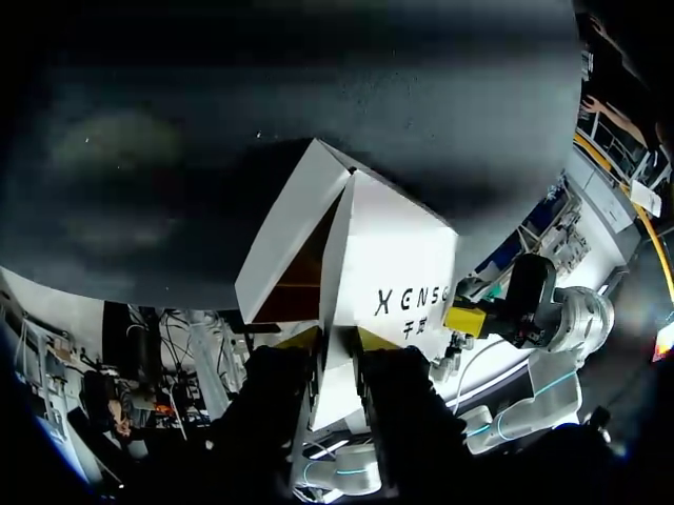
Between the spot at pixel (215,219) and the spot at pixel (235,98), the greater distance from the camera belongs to the spot at pixel (215,219).
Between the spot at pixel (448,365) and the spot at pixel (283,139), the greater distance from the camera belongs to the spot at pixel (448,365).
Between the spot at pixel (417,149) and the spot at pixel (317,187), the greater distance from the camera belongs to the spot at pixel (417,149).
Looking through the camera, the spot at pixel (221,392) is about 66.9 cm away.
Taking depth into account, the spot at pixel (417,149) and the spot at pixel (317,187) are 9.7 cm apart.
